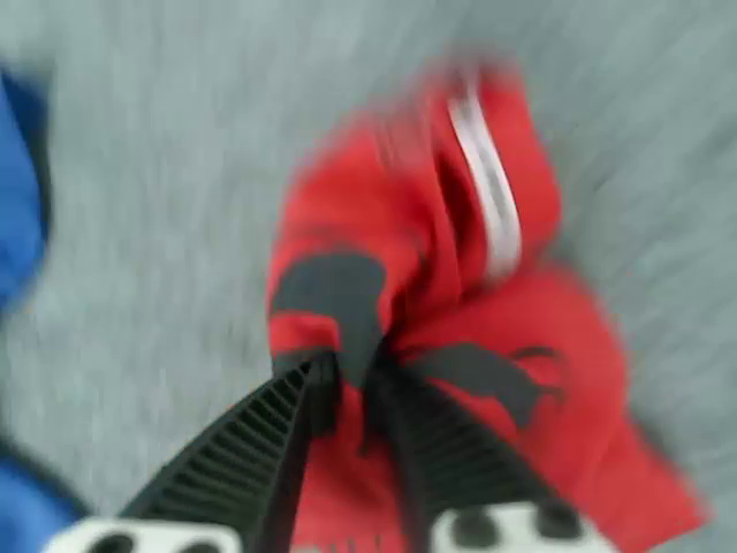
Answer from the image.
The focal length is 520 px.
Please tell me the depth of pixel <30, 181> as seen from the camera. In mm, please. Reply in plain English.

The camera is separated from pixel <30, 181> by 228 mm.

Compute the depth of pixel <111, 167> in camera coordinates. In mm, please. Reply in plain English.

From where the picture was taken, pixel <111, 167> is about 247 mm away.

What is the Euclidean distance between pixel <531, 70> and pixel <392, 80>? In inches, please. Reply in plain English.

Taking depth into account, pixel <531, 70> and pixel <392, 80> are 2.6 in apart.

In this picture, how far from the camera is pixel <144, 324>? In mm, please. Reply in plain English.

From the viewpoint of this photo, pixel <144, 324> is 239 mm away.

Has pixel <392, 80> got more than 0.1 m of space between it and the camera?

yep

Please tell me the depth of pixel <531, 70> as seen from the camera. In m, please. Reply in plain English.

The estimated depth of pixel <531, 70> from the camera is 0.248 m.

